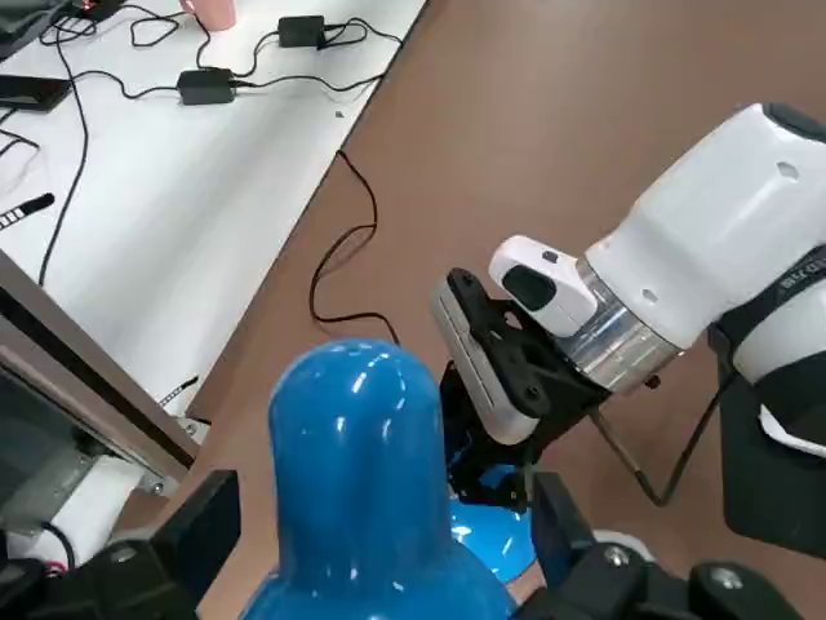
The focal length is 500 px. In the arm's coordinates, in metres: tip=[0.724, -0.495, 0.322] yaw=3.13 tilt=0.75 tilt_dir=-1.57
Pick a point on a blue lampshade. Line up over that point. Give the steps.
Blue lampshade: at (362, 452)
Spot straight below the gripper: (388, 479)
Offset right in the picture ≈ -0.006 m
Offset up in the picture ≈ -0.001 m
Picture right, in the arm's axes = (cos(yaw), sin(yaw)) = (cos(3.13), sin(3.13)) = (-1.000, 0.012)
Picture up, in the arm's axes = (-sin(yaw), cos(yaw)) = (-0.012, -1.000)
Move = offset right × picture right + offset up × picture up = -0.006 × (-1.000, 0.012) + (-0.001) × (-0.012, -1.000) = (0.006, 0.001) m
Goal = tip + move = (0.724, -0.495) + (0.006, 0.001) = (0.730, -0.494) m
Length of the move = √(0.006² + 0.001²) = 0.006 m
Already lined up (within 0.02 m)? 0.006 < 0.02, so yes
